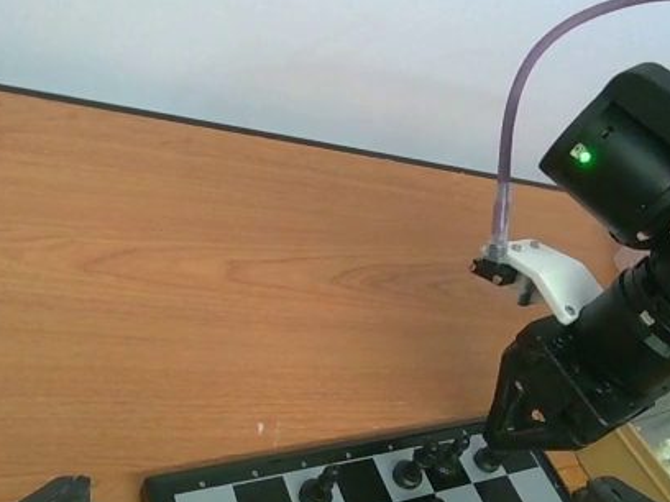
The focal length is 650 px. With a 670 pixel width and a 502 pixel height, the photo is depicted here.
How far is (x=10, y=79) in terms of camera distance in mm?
607

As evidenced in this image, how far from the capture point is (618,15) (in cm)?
70.7

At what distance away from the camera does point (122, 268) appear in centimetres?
46.6

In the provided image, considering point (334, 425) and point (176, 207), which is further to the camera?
point (176, 207)

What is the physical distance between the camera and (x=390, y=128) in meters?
0.748

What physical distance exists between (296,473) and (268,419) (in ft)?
0.166

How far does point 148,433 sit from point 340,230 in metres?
0.278

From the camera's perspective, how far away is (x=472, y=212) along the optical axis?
0.708 m

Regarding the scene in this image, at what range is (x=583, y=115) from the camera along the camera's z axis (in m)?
0.302

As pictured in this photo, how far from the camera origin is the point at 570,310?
35.6 centimetres

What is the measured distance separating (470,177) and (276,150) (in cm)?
24.4

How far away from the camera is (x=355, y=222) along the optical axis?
614 mm

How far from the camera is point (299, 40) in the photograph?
646mm

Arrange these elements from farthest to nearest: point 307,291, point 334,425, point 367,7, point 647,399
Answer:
point 367,7
point 307,291
point 334,425
point 647,399

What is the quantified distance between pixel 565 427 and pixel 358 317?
0.685 feet

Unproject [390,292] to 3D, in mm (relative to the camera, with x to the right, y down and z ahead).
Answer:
(47, 37, 554)

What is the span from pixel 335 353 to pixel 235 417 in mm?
101

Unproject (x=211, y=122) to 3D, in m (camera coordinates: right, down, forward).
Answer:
(-0.131, -0.135, 0.683)

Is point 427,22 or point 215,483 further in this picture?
point 427,22

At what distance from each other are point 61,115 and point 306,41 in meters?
0.244

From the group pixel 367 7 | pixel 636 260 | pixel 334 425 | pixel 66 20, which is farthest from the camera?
pixel 636 260

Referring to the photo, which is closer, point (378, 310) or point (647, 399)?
point (647, 399)

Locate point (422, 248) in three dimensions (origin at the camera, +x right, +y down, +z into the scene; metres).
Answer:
(0.084, -0.002, 0.621)
